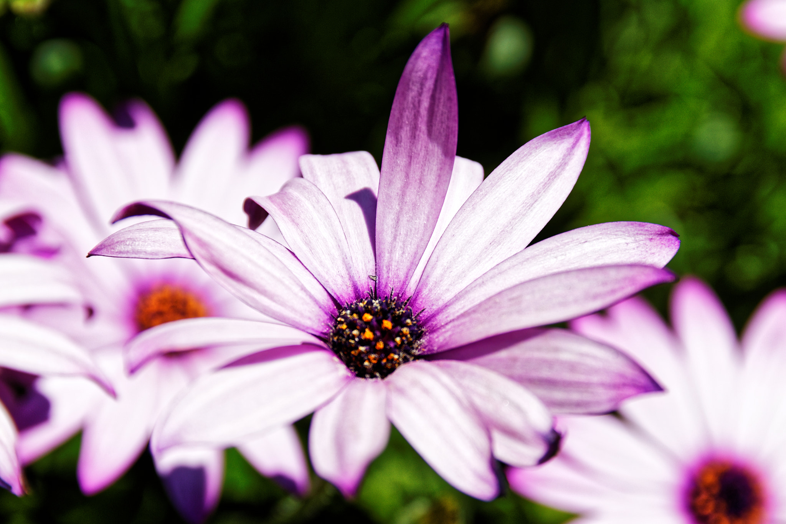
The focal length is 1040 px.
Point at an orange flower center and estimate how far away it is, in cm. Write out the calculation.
Pixel: (167, 306)
Edges: (134, 312), (201, 301)
Apparent size = √((201 − 134)² + (312 − 301)²) = 68 px
Physical size ≈ 1.1 cm
Distance = focal length × physical size ÷ apparent size = 1040 × 1.1 ÷ 68 = 16.8 cm
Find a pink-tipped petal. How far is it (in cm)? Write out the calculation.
Pixel: (416, 161)
Edges: (393, 288), (443, 24)
Apparent size = √((443 − 393)² + (288 − 24)²) = 269 px
Physical size ≈ 2.9 cm
Distance = focal length × physical size ÷ apparent size = 1040 × 2.9 ÷ 269 = 11.2 cm
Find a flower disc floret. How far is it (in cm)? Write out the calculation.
Pixel: (375, 335)
Edges: (329, 343), (422, 328)
Apparent size = √((422 − 329)² + (343 − 328)²) = 94 px
Physical size ≈ 1.1 cm
Distance = focal length × physical size ÷ apparent size = 1040 × 1.1 ÷ 94 = 12.2 cm
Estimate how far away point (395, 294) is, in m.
0.122
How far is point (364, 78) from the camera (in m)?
0.222
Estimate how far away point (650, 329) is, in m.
0.186
